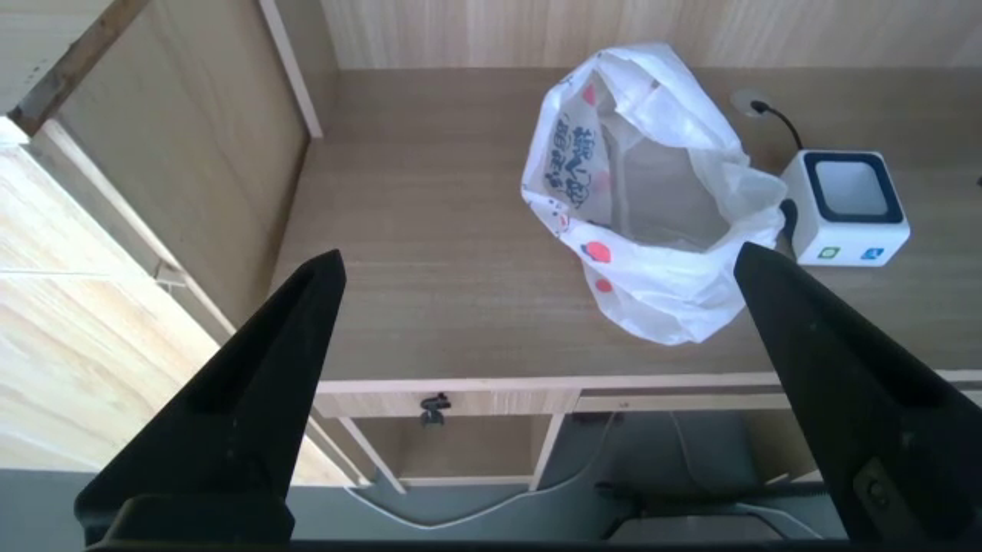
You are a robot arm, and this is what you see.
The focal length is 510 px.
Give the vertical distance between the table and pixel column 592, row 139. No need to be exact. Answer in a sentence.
Pixel column 592, row 139 is 5 cm above the table.
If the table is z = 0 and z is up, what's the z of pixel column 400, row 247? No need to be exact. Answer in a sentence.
Relative to the table, the height of pixel column 400, row 247 is 0 cm.
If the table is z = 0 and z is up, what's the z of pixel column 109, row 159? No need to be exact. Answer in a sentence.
Pixel column 109, row 159 is 21 cm above the table.
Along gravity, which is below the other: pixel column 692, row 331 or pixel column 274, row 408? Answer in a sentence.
Of pixel column 692, row 331 and pixel column 274, row 408, pixel column 692, row 331 is lower.
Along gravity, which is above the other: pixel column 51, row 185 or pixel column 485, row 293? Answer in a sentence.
Of pixel column 51, row 185 and pixel column 485, row 293, pixel column 51, row 185 is higher.
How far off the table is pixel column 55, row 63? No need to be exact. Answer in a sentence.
Measured up from the table, pixel column 55, row 63 is at 26 cm.
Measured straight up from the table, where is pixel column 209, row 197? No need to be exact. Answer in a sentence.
Relative to the table, the height of pixel column 209, row 197 is 11 cm.
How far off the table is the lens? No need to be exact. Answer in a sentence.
The camera is 44 cm above the table.
